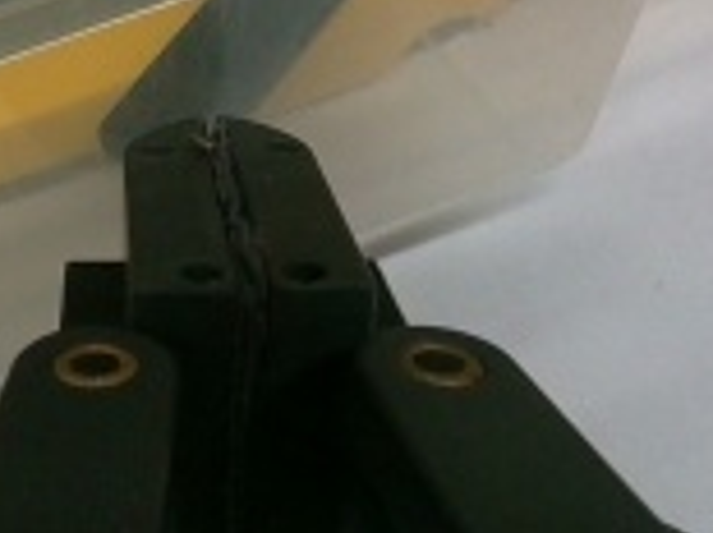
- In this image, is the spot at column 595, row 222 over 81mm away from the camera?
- Yes.
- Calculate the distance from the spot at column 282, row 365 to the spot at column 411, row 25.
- Roughly 51mm.
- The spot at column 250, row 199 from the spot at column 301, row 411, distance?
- Roughly 20mm.
